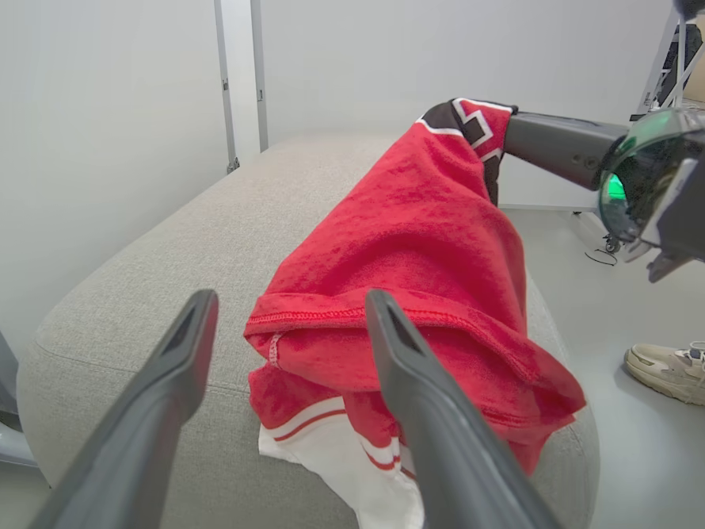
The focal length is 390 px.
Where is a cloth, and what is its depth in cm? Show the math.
Pixel: (414, 239)
Edge pixels: (326, 217), (543, 445)
Size in pixels = √((543 - 326)² + (445 - 217)²) = 315 px
Actual size ≈ 15.0 cm
Distance from the camera = focal length × actual size / size in pixels = 390 × 15.0 / 315 = 18.6 cm
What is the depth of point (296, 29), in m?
1.255
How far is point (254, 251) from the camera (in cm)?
45.2
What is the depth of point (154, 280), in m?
0.419
